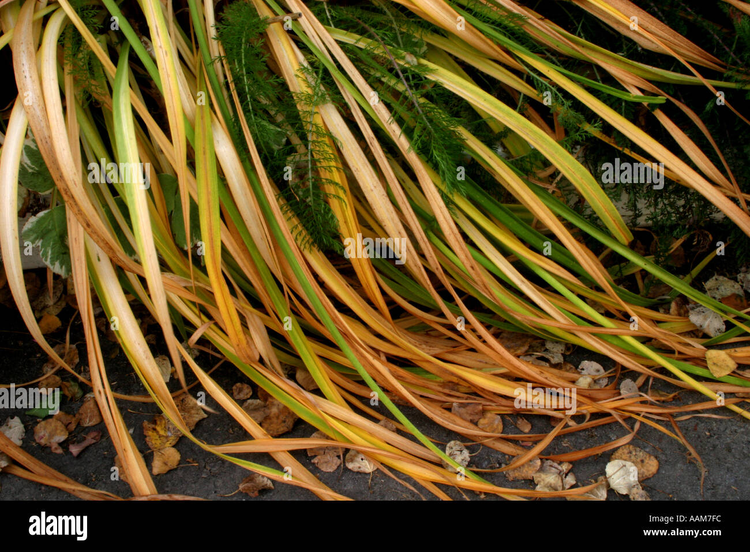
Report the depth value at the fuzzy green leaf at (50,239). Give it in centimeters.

Approximately 76.7 centimeters.

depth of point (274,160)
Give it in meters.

The depth is 0.780 meters.

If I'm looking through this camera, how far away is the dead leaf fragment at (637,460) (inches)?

Around 29.3 inches.

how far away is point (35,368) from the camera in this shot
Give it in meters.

Maybe 0.855 meters.

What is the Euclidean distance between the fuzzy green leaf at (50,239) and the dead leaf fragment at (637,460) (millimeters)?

The distance is about 587 millimeters.

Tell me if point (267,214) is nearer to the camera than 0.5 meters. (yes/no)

no

